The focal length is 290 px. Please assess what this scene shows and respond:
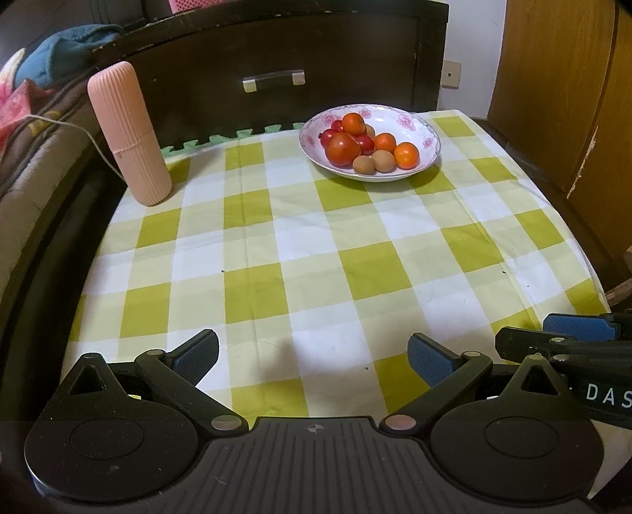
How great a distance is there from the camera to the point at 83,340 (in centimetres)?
23.0

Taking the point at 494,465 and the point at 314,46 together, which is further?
the point at 314,46

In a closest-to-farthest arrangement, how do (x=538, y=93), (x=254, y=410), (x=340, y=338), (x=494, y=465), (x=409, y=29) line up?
(x=494, y=465) → (x=254, y=410) → (x=340, y=338) → (x=409, y=29) → (x=538, y=93)

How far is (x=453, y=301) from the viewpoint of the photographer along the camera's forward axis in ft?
0.809

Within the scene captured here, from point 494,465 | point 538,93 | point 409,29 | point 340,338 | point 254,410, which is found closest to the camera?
point 494,465

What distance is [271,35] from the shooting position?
1.066 feet

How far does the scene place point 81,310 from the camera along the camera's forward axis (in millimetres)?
250

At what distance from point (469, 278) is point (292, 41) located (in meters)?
0.392

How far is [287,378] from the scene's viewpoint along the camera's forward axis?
0.216 m

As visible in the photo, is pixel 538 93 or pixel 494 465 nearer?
pixel 494 465

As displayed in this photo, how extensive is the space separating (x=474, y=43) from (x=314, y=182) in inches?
33.36

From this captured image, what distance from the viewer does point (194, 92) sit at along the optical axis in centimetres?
37.4

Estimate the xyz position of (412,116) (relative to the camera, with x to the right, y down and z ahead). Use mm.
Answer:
(143, -220, 376)

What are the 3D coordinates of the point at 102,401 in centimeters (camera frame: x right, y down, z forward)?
(-5.6, 3.5, 5.7)

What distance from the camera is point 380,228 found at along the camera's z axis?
0.303 meters

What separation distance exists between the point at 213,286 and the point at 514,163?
44.9 cm

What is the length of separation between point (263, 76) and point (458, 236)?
0.347m

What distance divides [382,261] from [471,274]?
0.299 ft

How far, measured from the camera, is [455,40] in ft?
2.092

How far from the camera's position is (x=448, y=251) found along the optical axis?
0.918 feet

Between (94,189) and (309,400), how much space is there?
1.385ft

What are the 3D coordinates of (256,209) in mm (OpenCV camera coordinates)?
(-66, -65, 330)

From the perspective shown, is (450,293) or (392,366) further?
(450,293)
